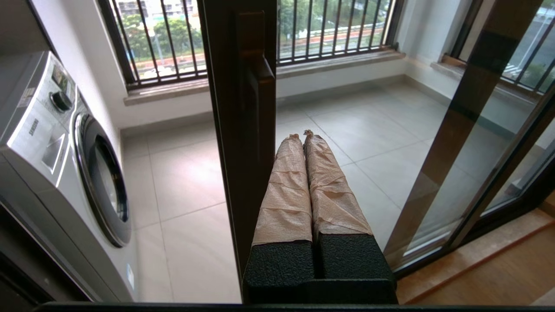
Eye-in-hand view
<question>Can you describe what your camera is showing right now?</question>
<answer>My gripper points through a dark-framed glass door at a tiled balcony area with a white washing machine on the left and railed windows at the back.</answer>
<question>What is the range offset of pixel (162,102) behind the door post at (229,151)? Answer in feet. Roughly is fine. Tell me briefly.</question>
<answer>6 ft, approximately.</answer>
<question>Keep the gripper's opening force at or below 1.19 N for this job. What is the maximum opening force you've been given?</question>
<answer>1.19 N</answer>
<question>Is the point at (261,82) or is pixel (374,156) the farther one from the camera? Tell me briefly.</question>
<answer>Pixel (374,156).</answer>
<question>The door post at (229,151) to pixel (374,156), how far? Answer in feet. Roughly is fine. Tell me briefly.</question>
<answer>I'd say 6 ft.</answer>
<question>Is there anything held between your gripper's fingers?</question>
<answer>No, nothing is held.</answer>
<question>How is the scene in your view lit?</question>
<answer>By daylight from the windows.</answer>
